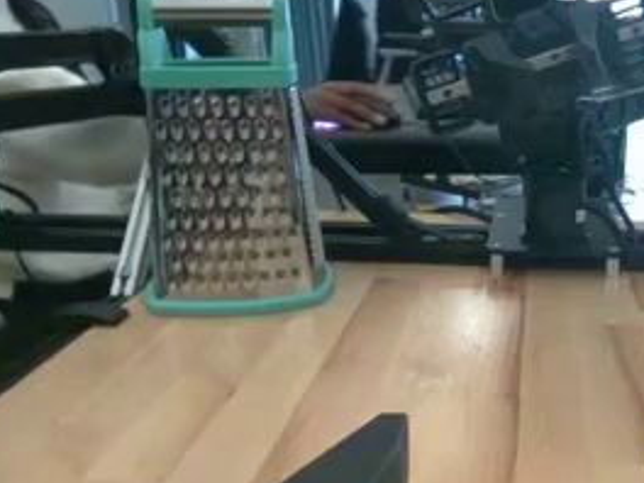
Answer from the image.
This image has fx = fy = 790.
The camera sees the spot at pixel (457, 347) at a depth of fifty-seven centimetres.
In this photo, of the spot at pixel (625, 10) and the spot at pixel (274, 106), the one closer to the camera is the spot at pixel (625, 10).
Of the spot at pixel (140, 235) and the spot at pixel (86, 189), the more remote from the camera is the spot at pixel (86, 189).
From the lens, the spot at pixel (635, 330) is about fifty-eight centimetres away.
